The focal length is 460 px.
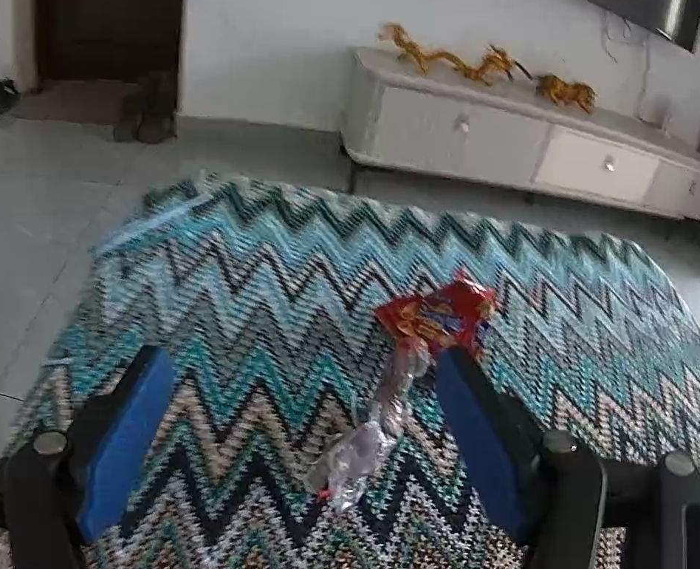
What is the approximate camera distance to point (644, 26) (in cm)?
131.6

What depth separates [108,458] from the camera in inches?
2.75

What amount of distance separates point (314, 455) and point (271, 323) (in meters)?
0.102

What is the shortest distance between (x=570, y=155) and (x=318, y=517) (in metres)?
1.530

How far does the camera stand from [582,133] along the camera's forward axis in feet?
4.430

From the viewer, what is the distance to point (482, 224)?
0.460m

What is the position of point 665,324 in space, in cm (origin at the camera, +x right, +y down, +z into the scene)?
(33.4, 5.3, 39.4)

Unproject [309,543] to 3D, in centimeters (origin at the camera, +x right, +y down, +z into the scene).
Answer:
(-1.6, 12.9, 19.8)

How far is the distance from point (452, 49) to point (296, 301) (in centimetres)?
139.3

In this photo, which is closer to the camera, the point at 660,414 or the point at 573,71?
the point at 660,414

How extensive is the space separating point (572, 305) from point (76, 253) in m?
1.087

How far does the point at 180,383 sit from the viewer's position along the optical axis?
9.84 inches

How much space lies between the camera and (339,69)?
1.416m

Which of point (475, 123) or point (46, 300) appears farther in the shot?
point (475, 123)

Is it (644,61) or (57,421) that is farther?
(644,61)

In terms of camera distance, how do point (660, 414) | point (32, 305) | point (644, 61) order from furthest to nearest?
point (644, 61) > point (32, 305) > point (660, 414)

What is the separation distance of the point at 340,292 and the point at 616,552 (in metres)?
0.276

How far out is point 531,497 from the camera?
0.224ft

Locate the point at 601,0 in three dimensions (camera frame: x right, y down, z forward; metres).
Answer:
(0.977, -1.003, 1.253)

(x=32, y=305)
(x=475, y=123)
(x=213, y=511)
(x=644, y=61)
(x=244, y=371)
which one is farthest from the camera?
(x=644, y=61)

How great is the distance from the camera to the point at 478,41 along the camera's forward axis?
4.507 feet

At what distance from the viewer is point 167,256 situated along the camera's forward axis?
12.87 inches

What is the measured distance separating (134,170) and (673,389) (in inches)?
57.67
